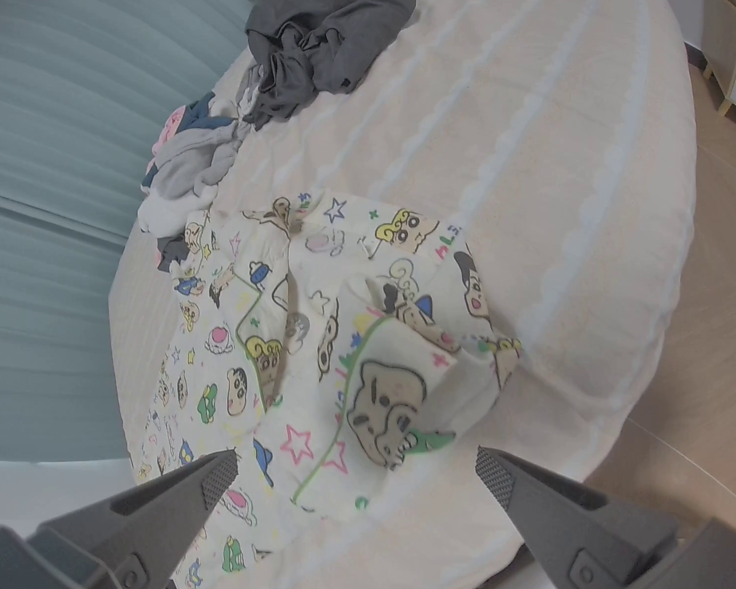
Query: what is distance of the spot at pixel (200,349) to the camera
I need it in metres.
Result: About 0.287 m.
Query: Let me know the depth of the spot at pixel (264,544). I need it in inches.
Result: About 6.3 in.
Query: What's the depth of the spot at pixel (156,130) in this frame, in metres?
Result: About 0.905 m.
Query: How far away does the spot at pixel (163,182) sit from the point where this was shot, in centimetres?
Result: About 36.0 cm.
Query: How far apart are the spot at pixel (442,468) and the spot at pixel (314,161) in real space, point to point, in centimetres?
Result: About 31.4 cm.
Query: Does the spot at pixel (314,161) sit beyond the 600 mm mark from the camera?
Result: No.
